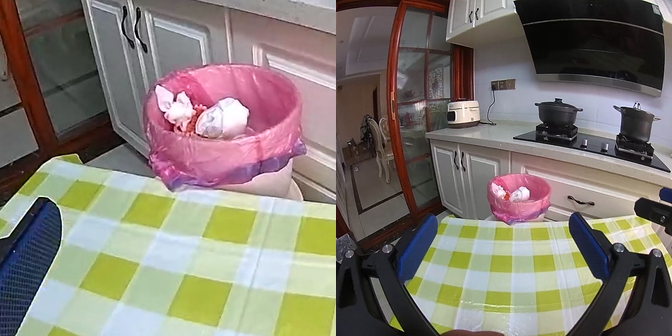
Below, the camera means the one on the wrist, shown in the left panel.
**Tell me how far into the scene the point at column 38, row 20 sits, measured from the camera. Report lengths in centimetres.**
Around 140.0 cm.

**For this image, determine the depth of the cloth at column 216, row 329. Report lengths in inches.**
Estimated at 15.1 in.

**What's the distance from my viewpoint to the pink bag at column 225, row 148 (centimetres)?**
I'd say 51.6 cm.

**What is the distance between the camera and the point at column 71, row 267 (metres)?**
The point at column 71, row 267 sits about 0.479 m away.

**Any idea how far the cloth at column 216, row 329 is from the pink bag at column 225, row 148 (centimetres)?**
They're about 23.6 cm apart.

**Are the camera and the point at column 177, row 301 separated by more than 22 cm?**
Yes.

